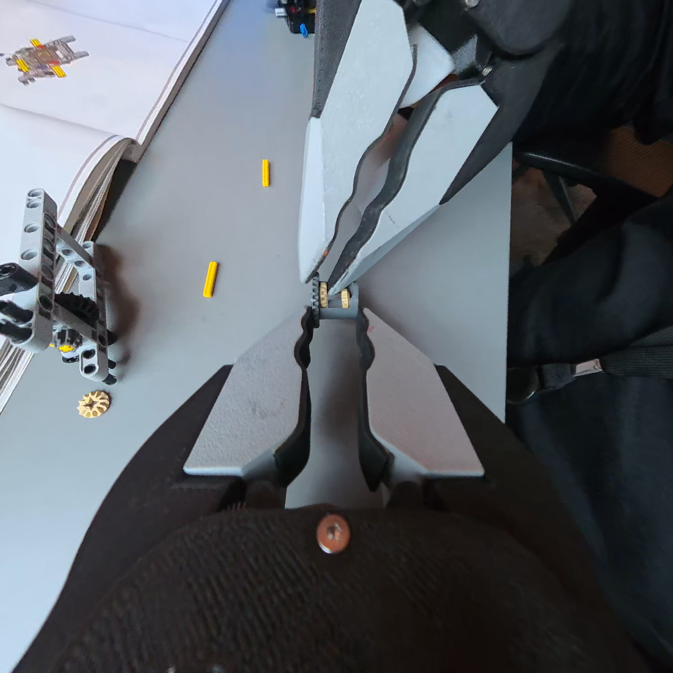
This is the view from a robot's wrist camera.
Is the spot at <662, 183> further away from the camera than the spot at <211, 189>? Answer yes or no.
Yes
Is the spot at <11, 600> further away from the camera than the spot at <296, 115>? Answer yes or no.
No
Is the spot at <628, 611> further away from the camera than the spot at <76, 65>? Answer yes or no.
No
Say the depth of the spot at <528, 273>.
Around 283 millimeters.
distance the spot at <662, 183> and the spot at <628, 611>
Around 386 millimeters, point to point.
